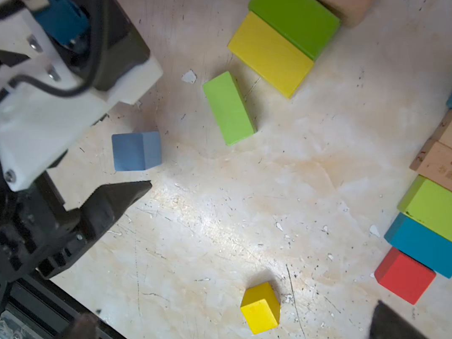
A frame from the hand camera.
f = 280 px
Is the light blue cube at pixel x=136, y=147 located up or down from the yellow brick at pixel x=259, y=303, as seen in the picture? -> up
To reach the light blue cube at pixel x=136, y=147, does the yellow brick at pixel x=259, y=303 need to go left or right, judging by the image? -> left
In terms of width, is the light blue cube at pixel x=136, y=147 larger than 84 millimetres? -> no
